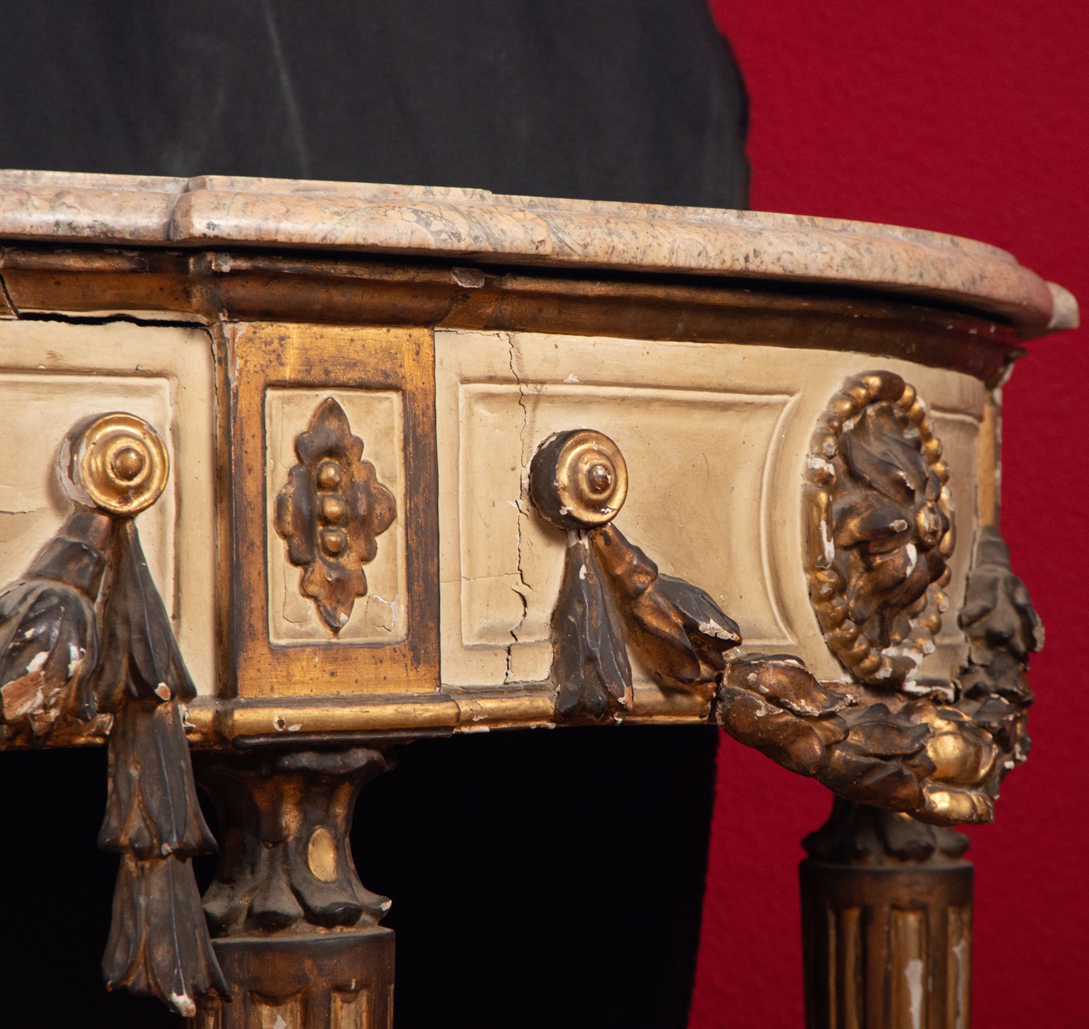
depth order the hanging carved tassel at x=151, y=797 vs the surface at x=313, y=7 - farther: the surface at x=313, y=7
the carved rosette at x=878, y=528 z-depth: 86 centimeters
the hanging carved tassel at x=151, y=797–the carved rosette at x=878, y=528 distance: 28 centimeters
